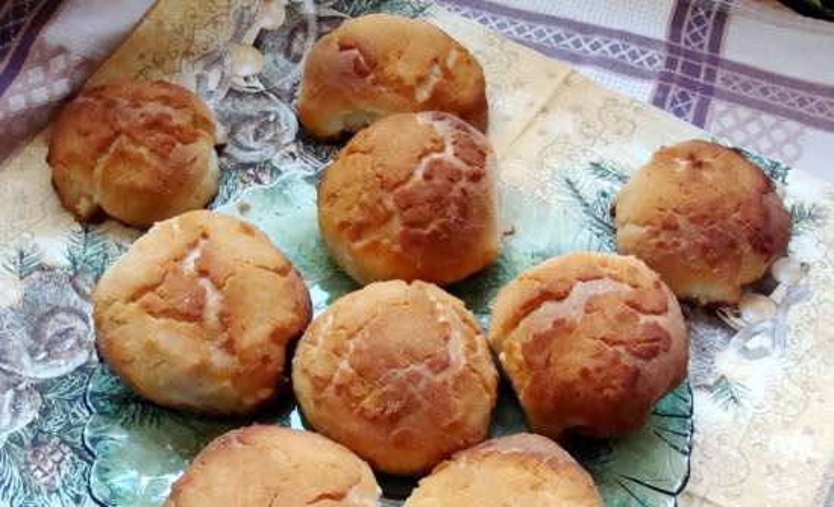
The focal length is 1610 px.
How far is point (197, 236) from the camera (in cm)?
59.7
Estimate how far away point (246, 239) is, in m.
0.605
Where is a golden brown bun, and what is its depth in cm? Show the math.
Pixel: (200, 314)
Endpoints: (94, 316), (310, 310)
Span in the image = √((310 − 94)² + (316 − 310)²) = 216 px
Real span ≈ 7.8 cm
Distance from the camera = focal length × real span ÷ span in the image = 1610 × 7.8 ÷ 216 = 58.1 cm
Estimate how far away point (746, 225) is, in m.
0.641
